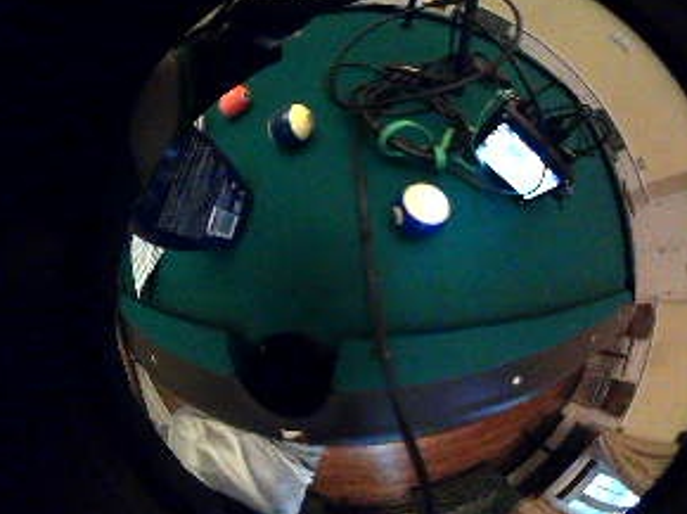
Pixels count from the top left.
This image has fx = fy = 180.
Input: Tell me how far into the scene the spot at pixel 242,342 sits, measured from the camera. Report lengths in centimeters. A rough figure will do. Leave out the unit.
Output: 19
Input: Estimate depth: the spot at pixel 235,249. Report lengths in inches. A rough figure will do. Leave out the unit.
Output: 8
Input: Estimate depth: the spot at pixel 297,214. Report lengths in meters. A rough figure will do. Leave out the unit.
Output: 0.21
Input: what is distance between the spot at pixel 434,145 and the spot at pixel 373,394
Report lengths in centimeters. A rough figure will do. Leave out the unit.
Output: 31
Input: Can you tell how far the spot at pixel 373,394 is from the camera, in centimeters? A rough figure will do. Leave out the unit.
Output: 17
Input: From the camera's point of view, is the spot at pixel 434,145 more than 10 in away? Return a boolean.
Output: false
